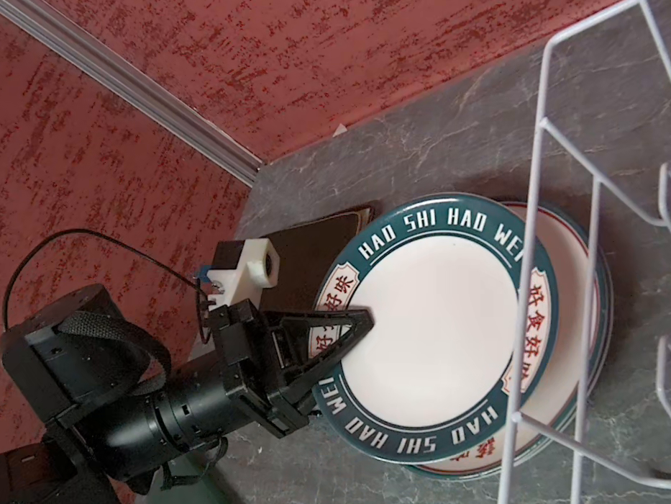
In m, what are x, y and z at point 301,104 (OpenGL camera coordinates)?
(-0.042, 0.188, -0.698)

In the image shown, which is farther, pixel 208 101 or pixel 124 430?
pixel 208 101

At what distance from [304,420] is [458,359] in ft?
0.40

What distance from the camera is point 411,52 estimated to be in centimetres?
55.4

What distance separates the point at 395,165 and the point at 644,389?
13.61 inches

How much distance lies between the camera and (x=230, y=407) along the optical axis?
32.3 centimetres

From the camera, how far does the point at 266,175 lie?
79.7 cm

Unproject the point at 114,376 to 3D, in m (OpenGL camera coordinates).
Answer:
(-0.138, -0.075, -0.317)

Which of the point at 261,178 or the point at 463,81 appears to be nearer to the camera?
the point at 463,81

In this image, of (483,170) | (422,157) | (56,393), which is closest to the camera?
(56,393)

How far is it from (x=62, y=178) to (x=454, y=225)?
580mm

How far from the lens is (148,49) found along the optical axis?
27.69 inches

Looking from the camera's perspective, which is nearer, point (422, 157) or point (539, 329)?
point (539, 329)

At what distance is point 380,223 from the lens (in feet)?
1.22

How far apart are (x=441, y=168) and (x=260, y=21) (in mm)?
274

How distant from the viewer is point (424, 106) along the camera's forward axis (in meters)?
0.55

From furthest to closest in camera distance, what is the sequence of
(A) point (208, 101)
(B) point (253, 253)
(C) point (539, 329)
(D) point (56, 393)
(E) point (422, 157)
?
1. (A) point (208, 101)
2. (E) point (422, 157)
3. (B) point (253, 253)
4. (D) point (56, 393)
5. (C) point (539, 329)

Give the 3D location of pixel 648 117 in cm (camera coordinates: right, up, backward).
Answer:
(22.1, 8.8, -33.2)

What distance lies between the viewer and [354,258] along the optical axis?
37.9 centimetres

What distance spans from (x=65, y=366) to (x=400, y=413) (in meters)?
0.21

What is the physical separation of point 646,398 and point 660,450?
27 mm

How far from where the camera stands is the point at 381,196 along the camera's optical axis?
536 millimetres

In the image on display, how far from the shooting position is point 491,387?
28.3cm
